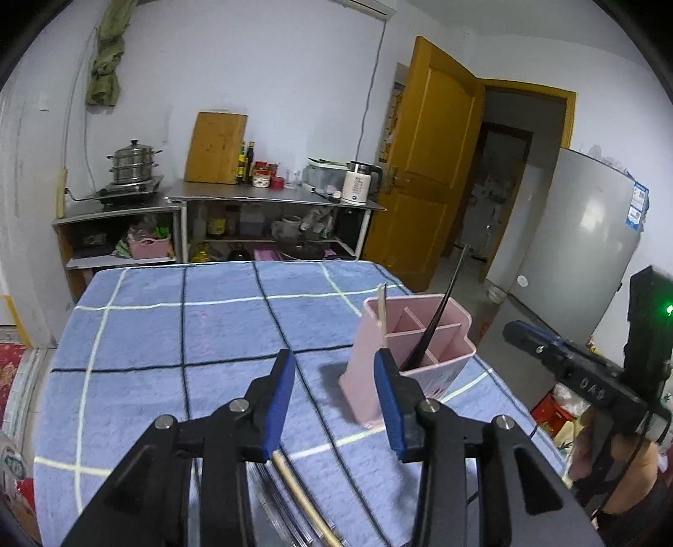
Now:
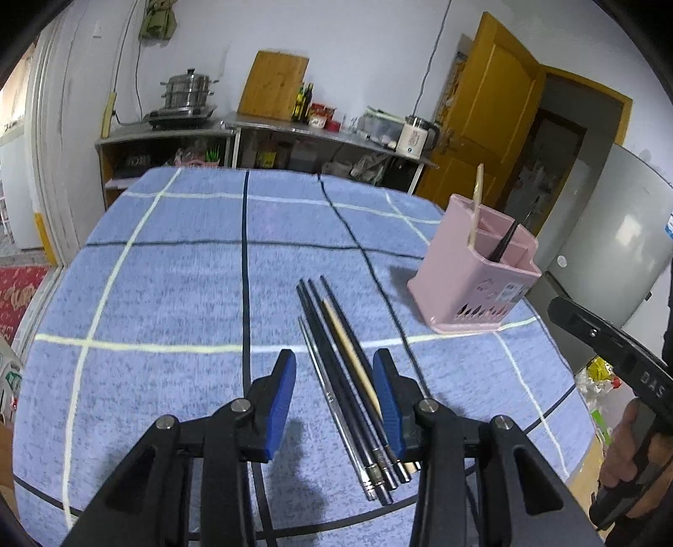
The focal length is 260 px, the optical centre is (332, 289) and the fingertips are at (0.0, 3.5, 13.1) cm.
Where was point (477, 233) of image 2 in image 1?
[392, 339]
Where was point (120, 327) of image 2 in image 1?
[99, 455]
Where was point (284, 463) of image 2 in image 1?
out of view
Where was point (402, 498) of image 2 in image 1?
out of view
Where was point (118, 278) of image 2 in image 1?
[86, 411]
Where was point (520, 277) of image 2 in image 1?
[449, 366]
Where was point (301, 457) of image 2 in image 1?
out of view
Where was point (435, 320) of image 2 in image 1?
[365, 417]
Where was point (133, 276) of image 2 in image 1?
[98, 408]
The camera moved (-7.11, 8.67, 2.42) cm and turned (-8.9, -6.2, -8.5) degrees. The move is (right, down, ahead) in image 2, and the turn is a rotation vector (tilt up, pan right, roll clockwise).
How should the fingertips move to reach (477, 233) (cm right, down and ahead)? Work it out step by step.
Same point in image 1: (392, 339)
Lens distortion: too large to triangulate
Depth: about 25.7 cm
Right of the camera: about 16.4 cm
Down from the camera: about -6.3 cm
Offset = (right, down, depth) - fingertips = (16.4, -6.3, 25.7) - (0.0, 3.5, 13.1) = (16.4, -9.8, 12.6) cm
Would the fingertips close on that exact spot? no
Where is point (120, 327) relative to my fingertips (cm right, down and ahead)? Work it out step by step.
Same point in image 1: (99, 455)
Lens distortion: too large to triangulate
Depth: about 18.1 cm
Right of the camera: about -19.9 cm
Down from the camera: about 3.6 cm
Offset = (right, down, depth) - fingertips = (-19.9, 3.6, 18.1) - (0.0, 3.5, 13.1) = (-19.9, 0.1, 5.0) cm
Would the fingertips close on that exact spot? no
